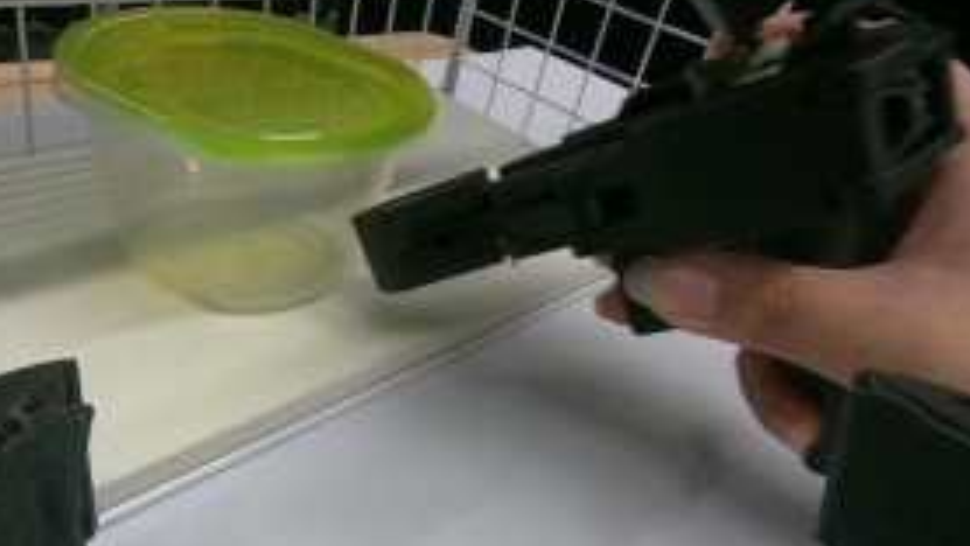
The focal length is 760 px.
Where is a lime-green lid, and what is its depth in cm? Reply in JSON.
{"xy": [274, 96], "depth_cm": 25.2}
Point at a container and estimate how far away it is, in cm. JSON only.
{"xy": [208, 180], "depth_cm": 19.9}
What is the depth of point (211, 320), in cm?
23.0
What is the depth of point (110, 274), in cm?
23.6
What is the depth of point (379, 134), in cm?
20.5
